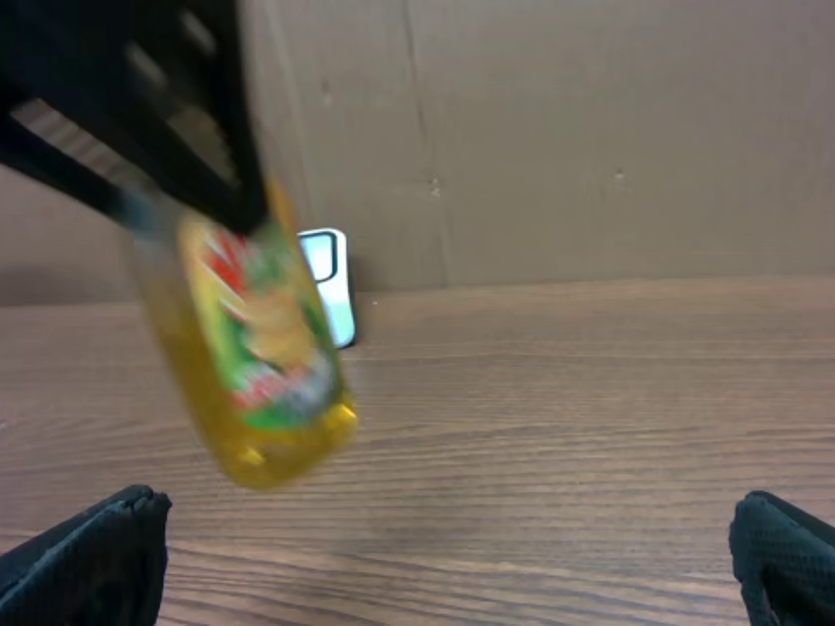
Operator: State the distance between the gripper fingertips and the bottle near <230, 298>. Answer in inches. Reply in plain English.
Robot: The bottle near <230, 298> is 4.9 in away.
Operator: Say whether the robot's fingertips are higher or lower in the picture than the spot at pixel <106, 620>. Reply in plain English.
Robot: The robot's fingertips are higher in the picture.
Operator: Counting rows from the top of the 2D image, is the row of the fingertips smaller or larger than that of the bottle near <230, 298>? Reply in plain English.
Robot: The row number is larger for the fingertips.
